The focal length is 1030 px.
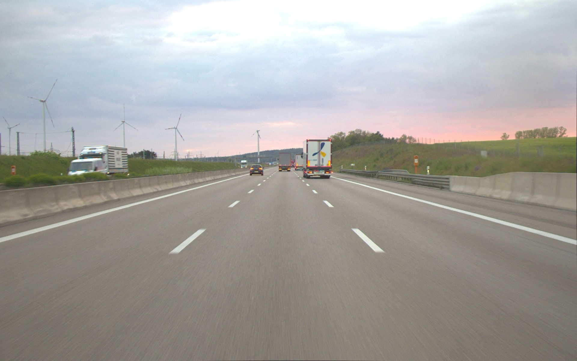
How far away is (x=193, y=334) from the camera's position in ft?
29.1

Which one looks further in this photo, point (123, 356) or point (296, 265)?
point (296, 265)

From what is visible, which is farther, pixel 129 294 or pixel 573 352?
pixel 129 294

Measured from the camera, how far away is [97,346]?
833 centimetres

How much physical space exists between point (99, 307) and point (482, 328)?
12.7 feet

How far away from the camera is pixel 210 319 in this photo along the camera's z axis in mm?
9701

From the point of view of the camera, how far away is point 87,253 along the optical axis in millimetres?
16502

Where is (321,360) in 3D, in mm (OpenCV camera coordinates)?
(263, 1384, 7838)

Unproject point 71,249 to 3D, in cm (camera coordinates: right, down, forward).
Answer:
(-364, 121, 1738)

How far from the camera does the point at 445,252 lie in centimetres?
1705

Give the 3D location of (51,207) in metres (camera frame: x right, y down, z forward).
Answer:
(-6.48, 0.82, 28.34)

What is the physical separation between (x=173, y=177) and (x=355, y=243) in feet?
132

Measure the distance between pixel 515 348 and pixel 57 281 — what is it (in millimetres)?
6503

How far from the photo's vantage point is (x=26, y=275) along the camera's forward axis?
13.4 metres

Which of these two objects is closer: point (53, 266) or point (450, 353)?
point (450, 353)

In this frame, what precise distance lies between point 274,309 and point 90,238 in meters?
9.90

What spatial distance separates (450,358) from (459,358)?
0.07 meters

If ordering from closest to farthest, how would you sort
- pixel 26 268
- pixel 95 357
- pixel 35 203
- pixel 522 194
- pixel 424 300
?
1. pixel 95 357
2. pixel 424 300
3. pixel 26 268
4. pixel 35 203
5. pixel 522 194

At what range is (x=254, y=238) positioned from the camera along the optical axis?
19960 mm

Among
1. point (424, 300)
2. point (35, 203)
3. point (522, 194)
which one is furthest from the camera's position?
point (522, 194)

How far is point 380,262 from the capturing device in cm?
1532

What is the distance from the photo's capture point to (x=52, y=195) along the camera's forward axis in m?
29.1

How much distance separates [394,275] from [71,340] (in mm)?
5932
